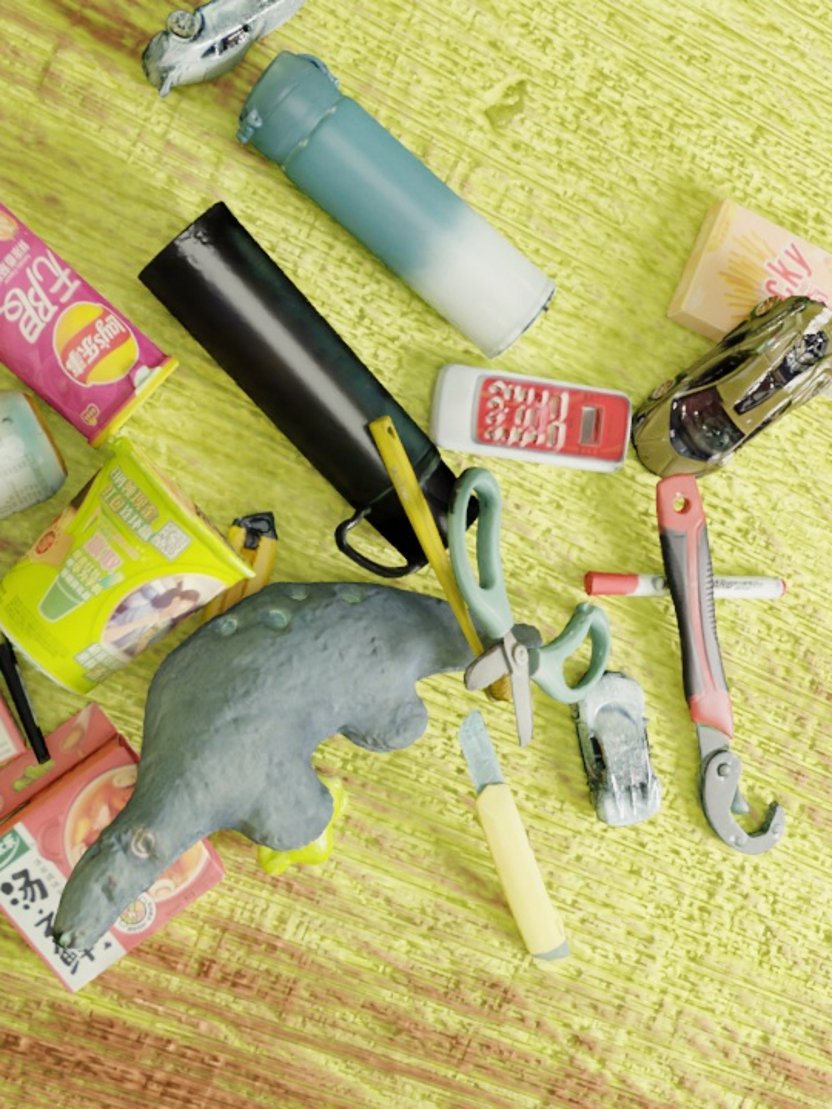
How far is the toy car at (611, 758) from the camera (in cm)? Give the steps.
Edges: (606, 672), (635, 824)
Real size parallel to the image plane ≈ 10.3 cm
Size in pixels = √((635 - 606)² + (824 - 672)²) = 155 px
Focal length ≈ 1410 px
Depth = focal length · real size / size in pixels = 1410 · 10.3 / 155 = 93.7 cm
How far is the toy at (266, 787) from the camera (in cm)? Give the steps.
Edges: (63, 951), (421, 592)
Real size parallel to the image plane ≈ 29.7 cm
Size in pixels = √((421 - 63)² + (951 - 592)²) = 507 px
Depth = focal length · real size / size in pixels = 1410 · 29.7 / 507 = 82.6 cm
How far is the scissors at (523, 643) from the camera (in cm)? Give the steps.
Edges: (452, 496), (601, 679)
Real size parallel to the image plane ≈ 14.6 cm
Size in pixels = √((601 - 452)² + (679 - 496)²) = 236 px
Depth = focal length · real size / size in pixels = 1410 · 14.6 / 236 = 87.2 cm
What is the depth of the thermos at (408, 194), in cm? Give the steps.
Edges: (257, 81), (533, 322)
Real size parallel to the image plane ≈ 22.5 cm
Size in pixels = √((533 - 257)² + (322 - 81)²) = 366 px
Depth = focal length · real size / size in pixels = 1410 · 22.5 / 366 = 86.7 cm
